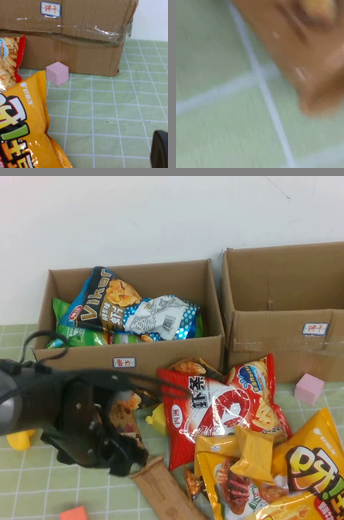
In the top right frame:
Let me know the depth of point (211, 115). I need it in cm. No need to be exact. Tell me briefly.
Somewhere near 17 centimetres.
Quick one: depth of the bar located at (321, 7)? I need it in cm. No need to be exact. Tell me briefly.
Looks like 16 centimetres.
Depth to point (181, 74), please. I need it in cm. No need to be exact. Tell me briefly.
About 17 centimetres from the camera.
